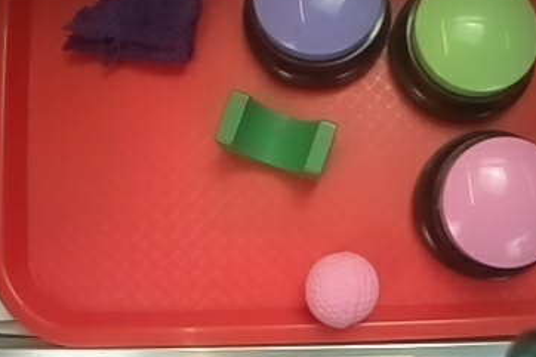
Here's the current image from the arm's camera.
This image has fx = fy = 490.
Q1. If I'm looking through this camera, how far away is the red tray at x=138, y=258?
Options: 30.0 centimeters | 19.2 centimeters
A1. 30.0 centimeters

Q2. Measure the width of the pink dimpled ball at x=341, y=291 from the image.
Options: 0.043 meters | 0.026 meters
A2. 0.043 meters

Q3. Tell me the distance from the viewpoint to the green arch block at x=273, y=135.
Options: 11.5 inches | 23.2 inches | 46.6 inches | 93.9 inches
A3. 11.5 inches

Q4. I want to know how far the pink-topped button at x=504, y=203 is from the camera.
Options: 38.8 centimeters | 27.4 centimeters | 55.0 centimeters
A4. 27.4 centimeters

